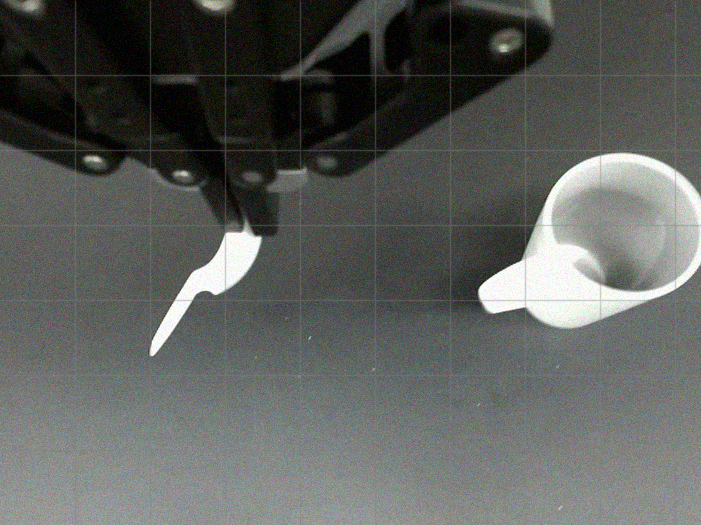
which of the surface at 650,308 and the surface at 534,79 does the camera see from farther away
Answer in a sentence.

Of the surface at 650,308 and the surface at 534,79, the one with the larger depth is the surface at 534,79.

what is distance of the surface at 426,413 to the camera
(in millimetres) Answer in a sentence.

The picture puts the surface at 426,413 at a depth of 398 millimeters.

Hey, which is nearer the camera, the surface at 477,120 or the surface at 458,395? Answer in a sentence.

Comparing the surface at 477,120 and the surface at 458,395, the smaller distance from the camera belongs to the surface at 458,395.

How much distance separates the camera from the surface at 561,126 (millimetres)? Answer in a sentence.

The picture puts the surface at 561,126 at a depth of 455 millimeters.

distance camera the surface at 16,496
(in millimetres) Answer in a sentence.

The surface at 16,496 lies at roughly 411 millimeters from the camera.

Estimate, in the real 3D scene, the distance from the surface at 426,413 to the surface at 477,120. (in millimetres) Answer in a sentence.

The real-world distance between the surface at 426,413 and the surface at 477,120 is approximately 250 millimeters.

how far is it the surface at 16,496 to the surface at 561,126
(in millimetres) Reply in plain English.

Straight-line distance, the surface at 16,496 to the surface at 561,126: 529 millimeters.

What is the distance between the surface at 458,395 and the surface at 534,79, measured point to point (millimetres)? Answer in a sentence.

Measured in 3D, the distance from the surface at 458,395 to the surface at 534,79 is 280 millimeters.

